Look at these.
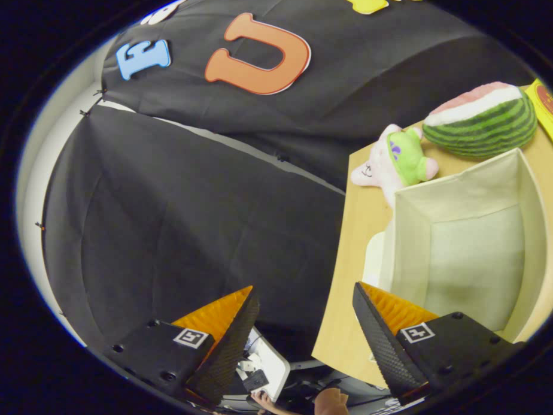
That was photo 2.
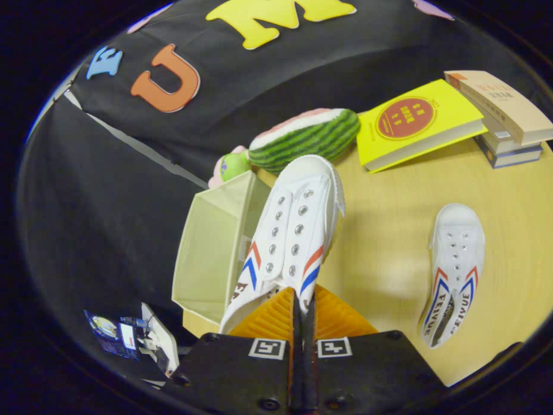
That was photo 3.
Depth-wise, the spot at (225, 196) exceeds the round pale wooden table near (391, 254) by 11.5 centimetres.
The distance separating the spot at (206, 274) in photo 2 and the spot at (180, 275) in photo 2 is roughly 12.2 centimetres.
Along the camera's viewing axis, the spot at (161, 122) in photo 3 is 67.5 centimetres out.
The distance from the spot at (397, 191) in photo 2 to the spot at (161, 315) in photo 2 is 101.7 centimetres.
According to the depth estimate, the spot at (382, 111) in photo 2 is 45.4 centimetres from the camera.
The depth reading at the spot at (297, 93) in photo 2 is 50.2 centimetres.
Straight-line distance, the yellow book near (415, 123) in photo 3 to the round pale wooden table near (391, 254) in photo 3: 28.3 centimetres.
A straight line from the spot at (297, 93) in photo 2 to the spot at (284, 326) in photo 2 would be 125.4 centimetres long.
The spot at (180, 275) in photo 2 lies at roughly 72.8 centimetres from the camera.
